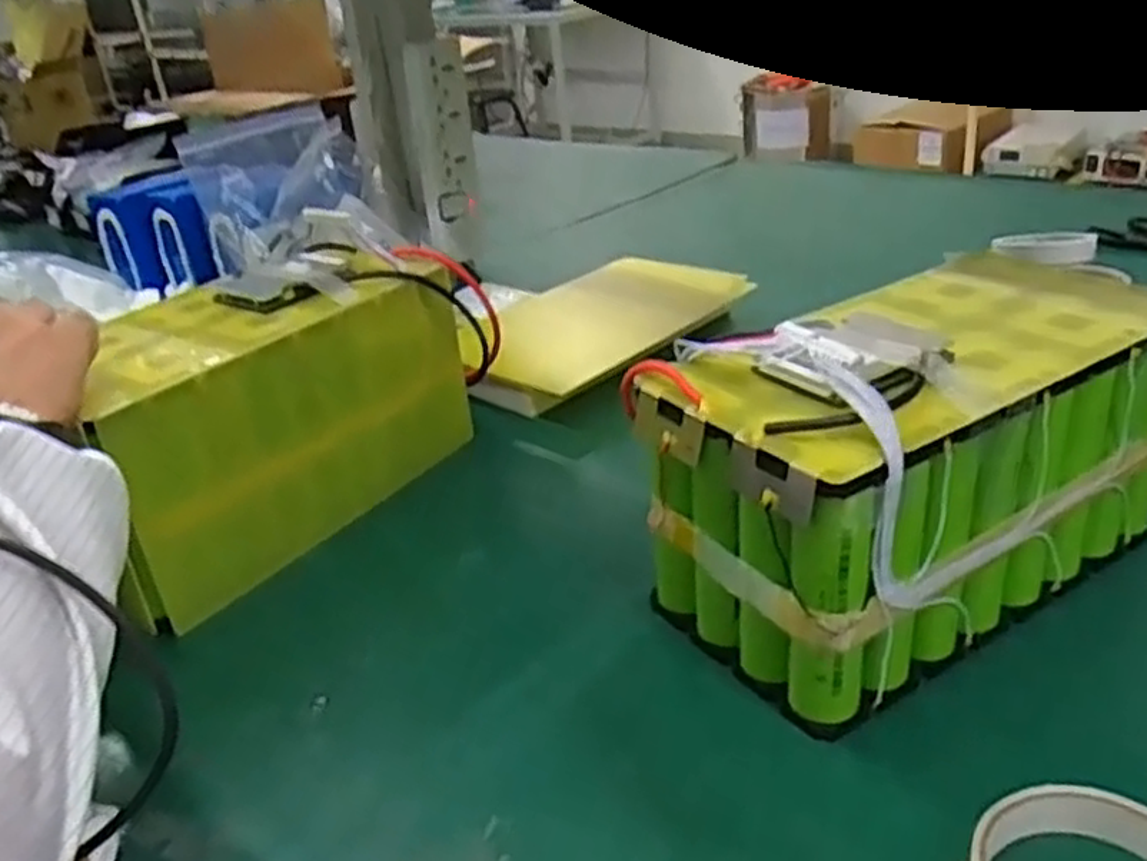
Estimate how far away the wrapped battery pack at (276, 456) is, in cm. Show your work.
Opposite edges: (84, 428), (473, 428)
Actual span ~ 27.1 cm
Span in the image = 473 - 84 = 389 px
Focal length ~ 960 px
Distance from the camera = focal length * actual span / span in the image = 960 * 27.1 / 389 = 66.9 cm
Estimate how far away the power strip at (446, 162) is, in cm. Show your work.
Opposite edges: (430, 39), (459, 261)
Actual span ~ 24.1 cm
Span in the image = sqrt((459 - 430)**2 + (261 - 39)**2) = 224 px
Distance from the camera = focal length * actual span / span in the image = 960 * 24.1 / 224 = 103.3 cm
